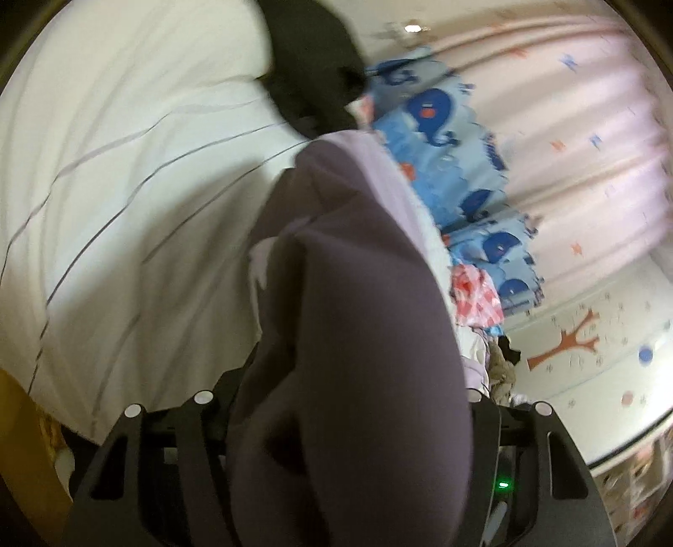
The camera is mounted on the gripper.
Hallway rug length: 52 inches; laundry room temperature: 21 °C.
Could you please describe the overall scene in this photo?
A gripper is holding up a bunched piece of greyish-purple fabric in front of a white surface with dark stripes that looks like bedding. Behind it are a blue cloth with a whale pattern and pale pink fabric with small star shapes. The view is rounded, with dark corners, as if through a wide-angle lens.

What's the depth of the point at <145, 390> in this frame? Reply in plain English.
Relative to the camera, the point at <145, 390> sits at a depth of 11.1 cm.

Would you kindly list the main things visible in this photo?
There is a black gripper, greyish-purple fabric, a striped white cloth, a dark cloth item, a blue patterned cloth, pale pink fabric and a red-and-white checked cloth.

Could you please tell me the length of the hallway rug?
52 inches

So how far away from us is the point at <457, 241> in this picture? Reply in plain English.
The depth at the point at <457, 241> is 118.5 cm.

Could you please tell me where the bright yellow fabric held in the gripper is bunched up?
The held fabric is greyish-purple, not bright yellow.

quick check: the striped white bedsheet @ <125, 177> or the point at <339, 87> closer to cam? Reply in plain English.
Of the striped white bedsheet @ <125, 177> and the point at <339, 87>, the camera is closer to the striped white bedsheet @ <125, 177>.

